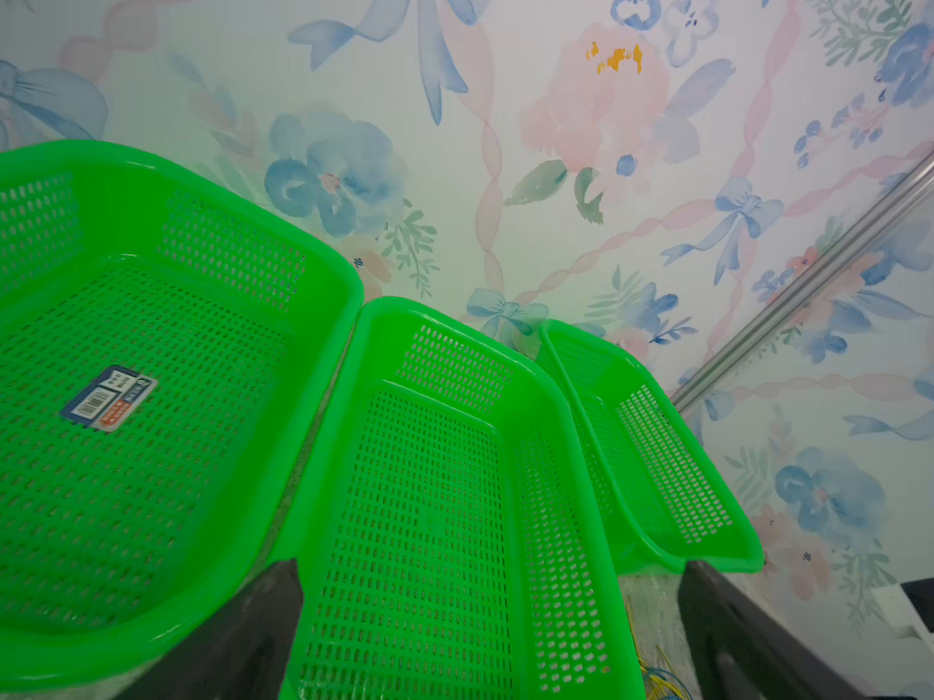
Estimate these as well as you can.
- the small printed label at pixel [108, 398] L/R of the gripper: Left.
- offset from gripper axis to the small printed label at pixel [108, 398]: Left 292 millimeters; down 85 millimeters.
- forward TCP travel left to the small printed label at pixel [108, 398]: 197 millimeters.
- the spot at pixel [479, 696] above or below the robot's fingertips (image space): Below.
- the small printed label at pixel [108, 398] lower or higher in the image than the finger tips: Higher.
